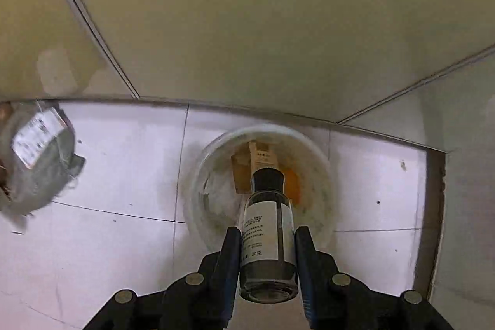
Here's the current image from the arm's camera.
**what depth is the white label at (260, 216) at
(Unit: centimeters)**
10.9

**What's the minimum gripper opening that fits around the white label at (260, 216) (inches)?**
0.6

